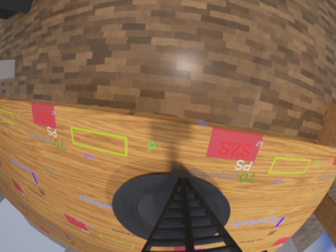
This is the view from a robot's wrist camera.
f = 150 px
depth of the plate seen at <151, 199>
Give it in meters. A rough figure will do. 0.25 m
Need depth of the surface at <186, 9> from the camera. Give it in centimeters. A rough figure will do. 75 cm
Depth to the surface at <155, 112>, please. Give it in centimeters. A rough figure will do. 99 cm
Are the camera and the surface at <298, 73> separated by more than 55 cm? yes
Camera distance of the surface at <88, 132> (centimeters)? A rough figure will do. 22 cm
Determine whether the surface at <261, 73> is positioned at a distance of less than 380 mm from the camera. no
